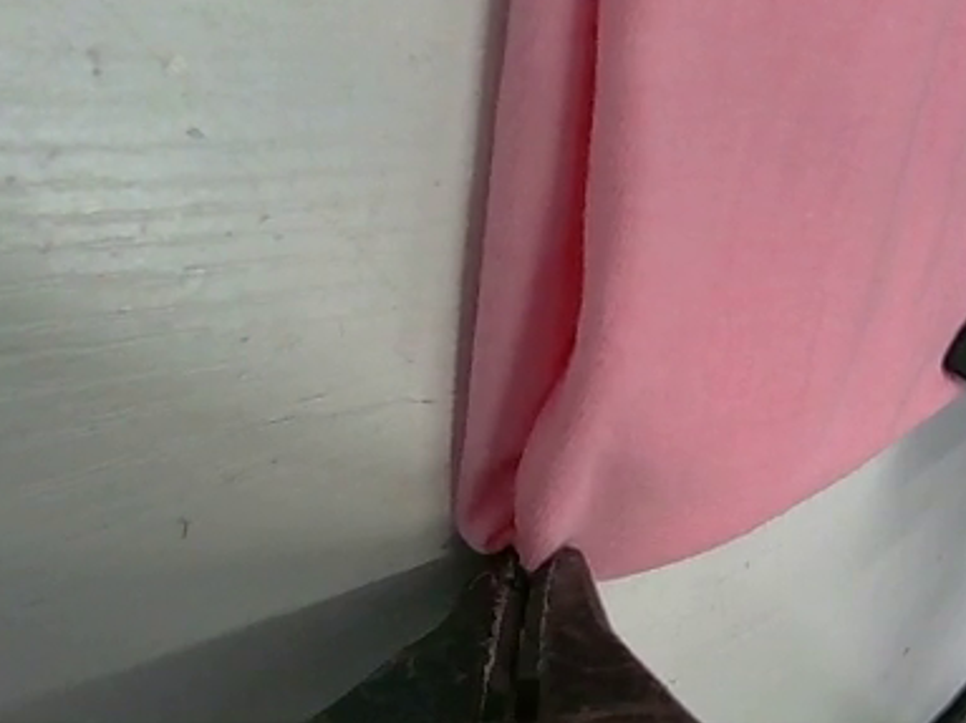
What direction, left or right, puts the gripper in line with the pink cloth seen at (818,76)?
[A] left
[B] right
B
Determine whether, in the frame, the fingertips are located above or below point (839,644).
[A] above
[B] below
A
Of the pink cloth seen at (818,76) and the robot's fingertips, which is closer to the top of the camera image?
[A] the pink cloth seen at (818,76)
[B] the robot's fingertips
A
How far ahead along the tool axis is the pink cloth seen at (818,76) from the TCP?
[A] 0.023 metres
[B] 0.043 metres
B
